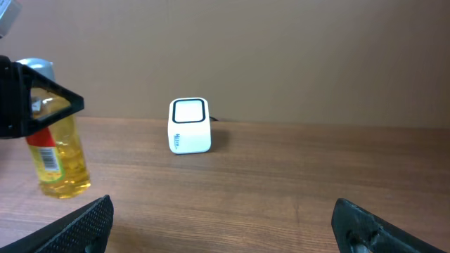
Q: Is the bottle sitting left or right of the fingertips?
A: left
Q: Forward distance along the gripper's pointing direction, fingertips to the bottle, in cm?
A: 14.0 centimetres
